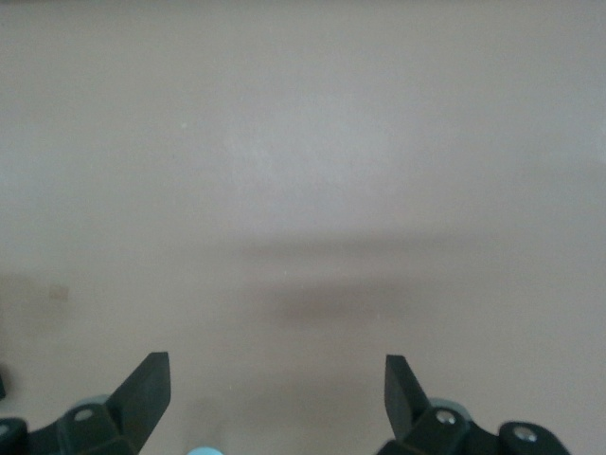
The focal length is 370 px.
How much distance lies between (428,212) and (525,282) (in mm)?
180

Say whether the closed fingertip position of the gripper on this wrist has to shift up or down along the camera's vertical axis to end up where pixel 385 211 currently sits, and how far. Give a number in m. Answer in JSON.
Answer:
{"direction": "up", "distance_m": 0.085}

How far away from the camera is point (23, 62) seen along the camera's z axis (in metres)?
0.528

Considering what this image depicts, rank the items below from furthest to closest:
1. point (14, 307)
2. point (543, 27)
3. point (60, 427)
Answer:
point (14, 307), point (543, 27), point (60, 427)

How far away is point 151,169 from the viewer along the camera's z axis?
539 mm

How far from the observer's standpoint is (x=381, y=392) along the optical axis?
565mm

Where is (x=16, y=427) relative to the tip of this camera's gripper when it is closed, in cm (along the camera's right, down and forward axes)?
(-8.9, 0.9, -3.8)

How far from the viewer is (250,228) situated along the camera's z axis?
54.3 cm

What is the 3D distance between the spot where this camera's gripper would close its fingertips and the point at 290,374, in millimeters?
435

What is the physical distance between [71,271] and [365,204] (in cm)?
45.8

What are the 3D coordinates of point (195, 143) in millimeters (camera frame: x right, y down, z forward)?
(-160, -124, 533)

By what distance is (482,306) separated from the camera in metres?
0.546

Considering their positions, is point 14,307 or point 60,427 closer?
point 60,427

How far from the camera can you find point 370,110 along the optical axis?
0.522 meters

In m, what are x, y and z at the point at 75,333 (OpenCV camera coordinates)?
(-0.360, 0.163, 0.569)

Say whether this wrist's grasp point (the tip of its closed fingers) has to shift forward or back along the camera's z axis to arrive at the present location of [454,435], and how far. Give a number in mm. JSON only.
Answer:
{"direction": "back", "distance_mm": 67}

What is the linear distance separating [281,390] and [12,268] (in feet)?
1.497

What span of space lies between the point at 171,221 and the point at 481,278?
0.469 m

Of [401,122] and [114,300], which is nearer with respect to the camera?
[401,122]

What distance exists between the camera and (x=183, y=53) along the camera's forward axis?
52.0 cm

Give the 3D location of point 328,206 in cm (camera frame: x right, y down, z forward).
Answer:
(3.3, -3.3, 53.7)

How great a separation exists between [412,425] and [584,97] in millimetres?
591

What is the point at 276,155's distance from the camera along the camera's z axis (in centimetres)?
53.2

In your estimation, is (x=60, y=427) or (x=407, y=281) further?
(x=407, y=281)

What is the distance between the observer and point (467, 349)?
554 millimetres

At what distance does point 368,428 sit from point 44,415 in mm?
519

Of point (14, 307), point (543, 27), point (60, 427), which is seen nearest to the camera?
point (60, 427)
